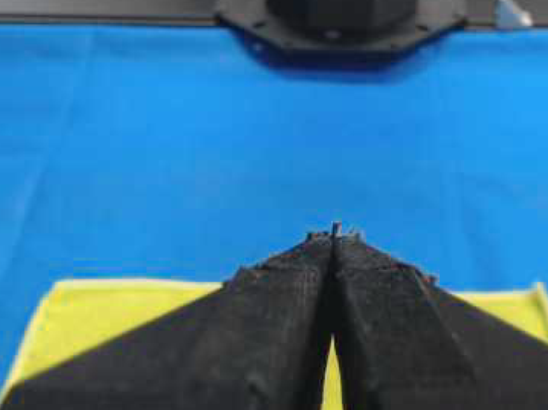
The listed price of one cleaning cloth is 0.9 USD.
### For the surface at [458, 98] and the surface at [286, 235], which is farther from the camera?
Farther: the surface at [458, 98]

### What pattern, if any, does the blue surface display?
None; it is plain

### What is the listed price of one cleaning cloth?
The listed price of one cleaning cloth is 0.9 USD.

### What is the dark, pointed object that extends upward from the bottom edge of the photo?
A robot gripper

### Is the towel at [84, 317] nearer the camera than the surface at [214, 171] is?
Yes

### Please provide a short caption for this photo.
Gripper above a yellow cloth on blue

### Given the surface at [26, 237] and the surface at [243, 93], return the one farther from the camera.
The surface at [243, 93] is the more distant one.

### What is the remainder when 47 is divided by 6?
The remainder is 5.

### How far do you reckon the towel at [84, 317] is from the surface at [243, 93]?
About 23.8cm apart.

